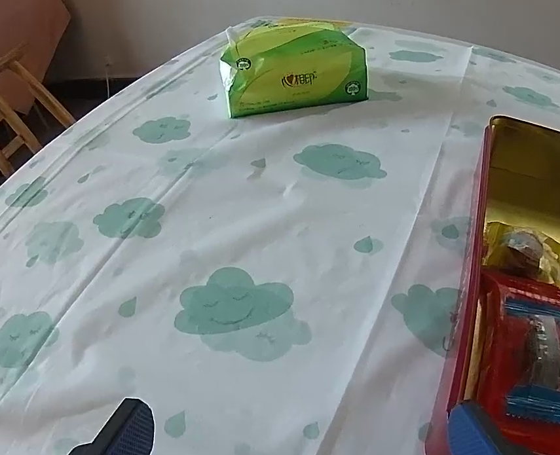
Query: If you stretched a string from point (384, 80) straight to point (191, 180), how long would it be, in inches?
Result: Estimated: 9.5 inches.
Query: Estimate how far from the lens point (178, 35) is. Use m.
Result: About 1.566 metres from the camera.
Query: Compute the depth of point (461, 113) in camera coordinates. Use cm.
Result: It's 35.1 centimetres away.
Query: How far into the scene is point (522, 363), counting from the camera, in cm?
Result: About 14.7 centimetres.
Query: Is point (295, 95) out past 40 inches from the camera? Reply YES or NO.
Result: NO
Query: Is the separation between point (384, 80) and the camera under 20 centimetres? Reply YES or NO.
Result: NO
